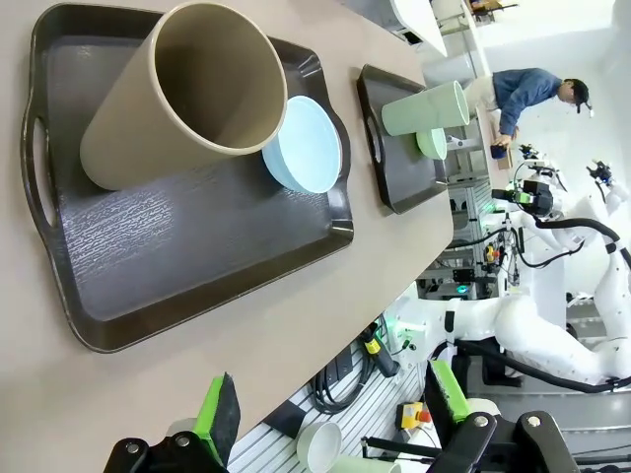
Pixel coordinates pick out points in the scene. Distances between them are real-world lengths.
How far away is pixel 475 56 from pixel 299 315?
12.181ft

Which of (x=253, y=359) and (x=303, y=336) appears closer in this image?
(x=253, y=359)

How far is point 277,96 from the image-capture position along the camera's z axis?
7.62 inches

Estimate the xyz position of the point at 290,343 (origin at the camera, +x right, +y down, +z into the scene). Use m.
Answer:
(-0.029, 0.123, 0.426)

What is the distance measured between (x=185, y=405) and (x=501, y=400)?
13.155ft

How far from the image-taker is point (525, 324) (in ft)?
2.414

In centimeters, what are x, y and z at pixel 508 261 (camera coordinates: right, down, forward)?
(143.9, 13.9, 238.5)

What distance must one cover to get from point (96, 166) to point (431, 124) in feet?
1.875

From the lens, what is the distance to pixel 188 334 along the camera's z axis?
31.4 cm

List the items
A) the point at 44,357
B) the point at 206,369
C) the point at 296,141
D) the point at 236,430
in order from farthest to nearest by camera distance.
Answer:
the point at 296,141, the point at 206,369, the point at 44,357, the point at 236,430

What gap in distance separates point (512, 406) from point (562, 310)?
5.772 ft

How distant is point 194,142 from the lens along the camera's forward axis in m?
0.147

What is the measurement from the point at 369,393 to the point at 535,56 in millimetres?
3727

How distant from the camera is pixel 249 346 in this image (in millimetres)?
375

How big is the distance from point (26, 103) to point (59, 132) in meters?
0.039

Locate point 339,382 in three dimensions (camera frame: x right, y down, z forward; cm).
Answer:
(5.6, 31.0, 75.0)

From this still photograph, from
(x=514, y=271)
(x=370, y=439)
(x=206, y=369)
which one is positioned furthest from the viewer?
(x=514, y=271)

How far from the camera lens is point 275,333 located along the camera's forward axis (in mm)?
407

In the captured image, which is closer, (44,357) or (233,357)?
(44,357)

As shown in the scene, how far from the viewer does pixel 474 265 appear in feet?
7.366

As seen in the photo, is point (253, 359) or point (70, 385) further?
point (253, 359)

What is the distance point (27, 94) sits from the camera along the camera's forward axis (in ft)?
0.633

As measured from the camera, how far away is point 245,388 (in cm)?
36.3
